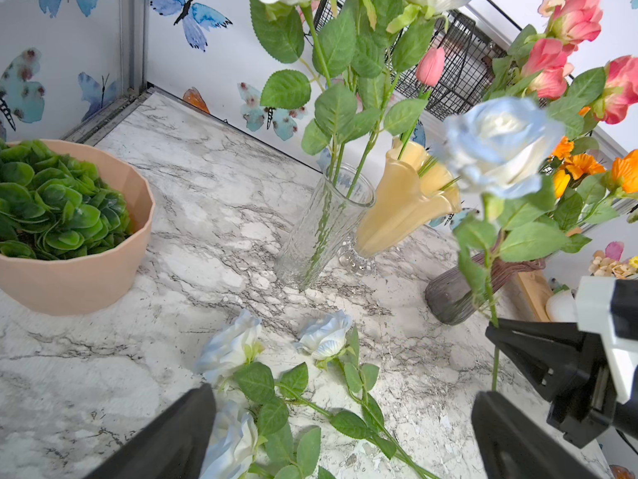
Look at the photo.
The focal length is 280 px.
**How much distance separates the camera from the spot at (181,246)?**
42.5 centimetres

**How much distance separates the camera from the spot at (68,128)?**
49.6 centimetres

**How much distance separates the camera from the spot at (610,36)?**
50.4 centimetres

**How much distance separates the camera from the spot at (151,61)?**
59.5 centimetres

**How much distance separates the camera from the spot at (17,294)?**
27.4 centimetres

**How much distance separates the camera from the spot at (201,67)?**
59.4 centimetres

